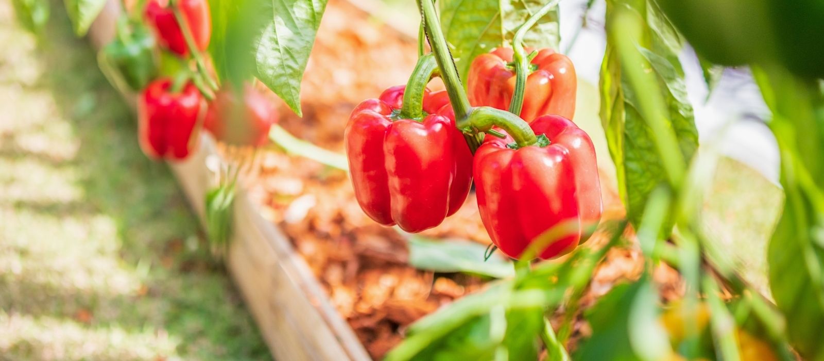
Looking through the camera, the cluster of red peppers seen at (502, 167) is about 0.613 meters away.
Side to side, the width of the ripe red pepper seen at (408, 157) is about 0.078 meters.
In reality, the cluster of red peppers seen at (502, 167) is 0.163 meters wide.
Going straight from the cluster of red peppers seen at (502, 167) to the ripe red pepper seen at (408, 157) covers 0.065 meters.
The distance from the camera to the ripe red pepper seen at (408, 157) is 0.643 meters.
